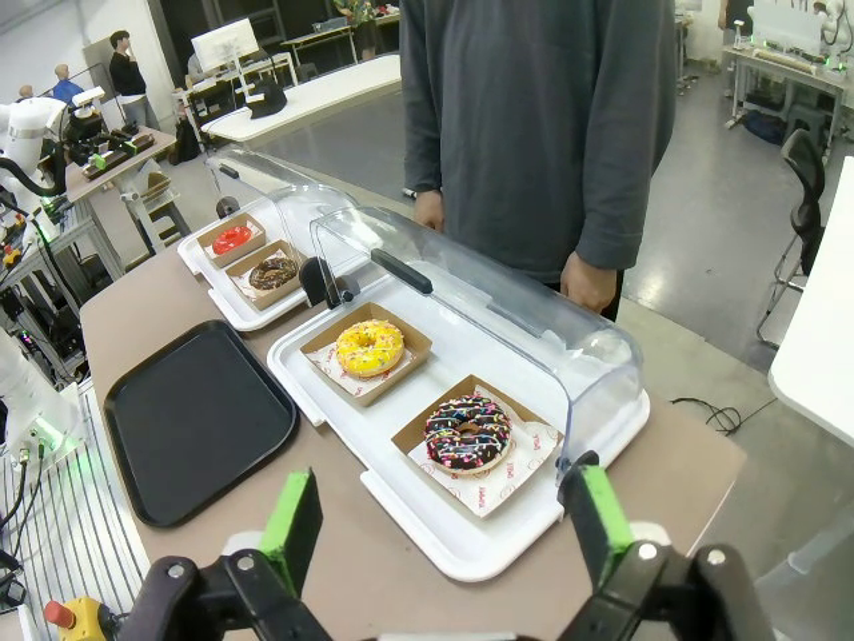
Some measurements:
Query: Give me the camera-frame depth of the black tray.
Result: Close to 0.64 metres.
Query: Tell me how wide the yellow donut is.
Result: Something like 0.09 metres.
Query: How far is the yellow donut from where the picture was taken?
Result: 0.63 metres.
